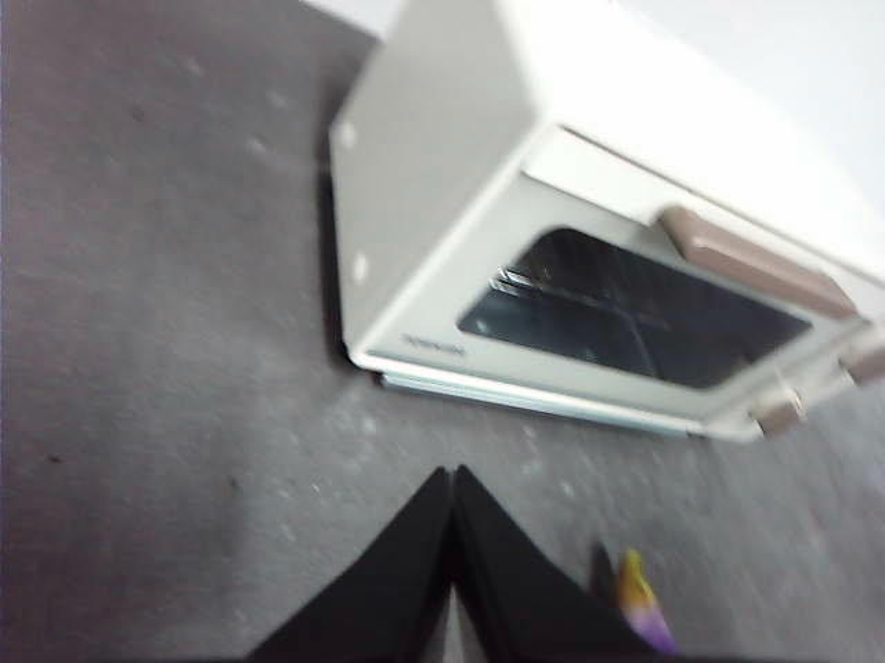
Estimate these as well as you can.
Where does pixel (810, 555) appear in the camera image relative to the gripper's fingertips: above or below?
below
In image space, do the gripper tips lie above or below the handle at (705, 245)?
below
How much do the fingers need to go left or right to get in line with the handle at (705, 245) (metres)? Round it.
right by 0.11
